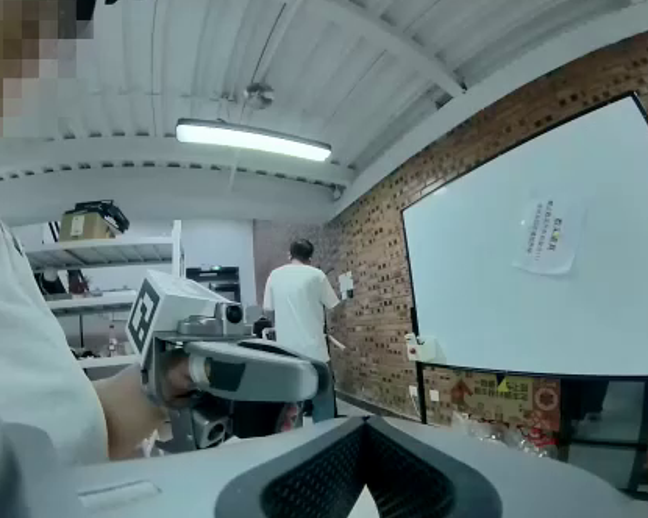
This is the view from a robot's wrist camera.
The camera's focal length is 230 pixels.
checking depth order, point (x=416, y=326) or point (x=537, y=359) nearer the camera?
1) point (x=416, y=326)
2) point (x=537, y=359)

2) point (x=537, y=359)

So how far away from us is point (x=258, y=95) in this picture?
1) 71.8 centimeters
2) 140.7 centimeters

2) 140.7 centimeters

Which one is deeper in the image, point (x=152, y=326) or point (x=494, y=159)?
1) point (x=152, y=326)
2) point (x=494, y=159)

2) point (x=494, y=159)

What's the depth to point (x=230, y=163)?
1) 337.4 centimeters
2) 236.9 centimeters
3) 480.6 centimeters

2) 236.9 centimeters

